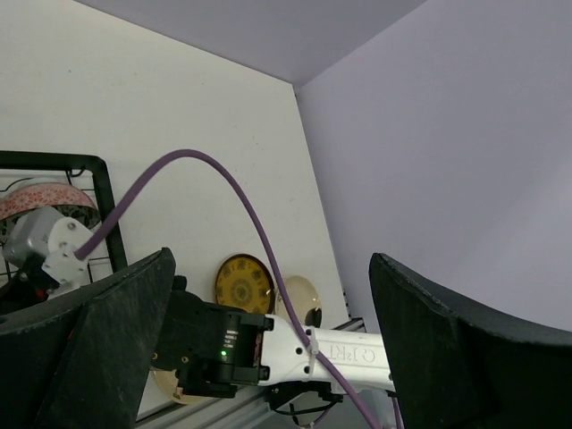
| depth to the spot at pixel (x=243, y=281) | 70.8 cm. |
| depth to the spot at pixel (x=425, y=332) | 9.0 cm. |
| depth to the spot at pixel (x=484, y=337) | 6.4 cm. |
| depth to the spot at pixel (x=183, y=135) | 70.7 cm. |
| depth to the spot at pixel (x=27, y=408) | 6.8 cm. |
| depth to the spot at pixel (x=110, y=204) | 51.2 cm. |
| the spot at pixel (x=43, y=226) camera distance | 23.4 cm. |
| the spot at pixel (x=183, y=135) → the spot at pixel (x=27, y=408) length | 68.8 cm. |
